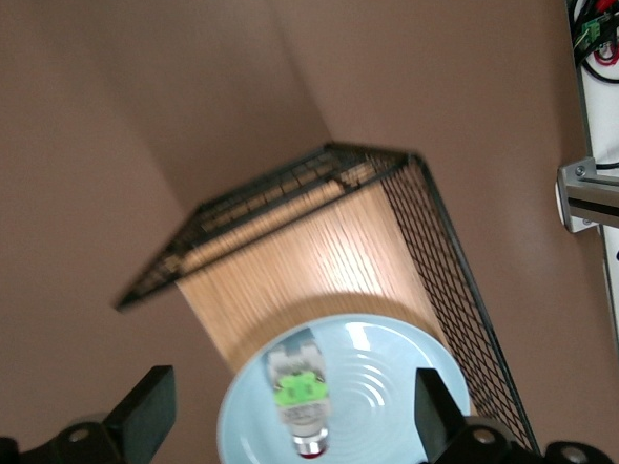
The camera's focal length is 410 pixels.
In three-dimensional space, how far apart are pixel (387, 28) and pixel (434, 332) (inches)? Number only.
=> 11.5
Verify: pixel (236, 27) has smaller depth from the camera than pixel (434, 332).
=> no
Please tell me the depth of pixel (387, 28) as seen from the camera. Measure in inches. Number only.
=> 15.7
Work out how far pixel (268, 447) is from the camera's viewpoint. Measure in inches. Number only.
=> 12.2
Please estimate how far pixel (268, 447) lies from pixel (236, 27). Measure in inches. Number only.
=> 14.5
Find the difference in distance from the camera, pixel (476, 24) versus pixel (386, 460). Measure in inches. Number only.
=> 3.2
Let me know the depth of pixel (145, 21). Measure in inches. Number only.
=> 14.8
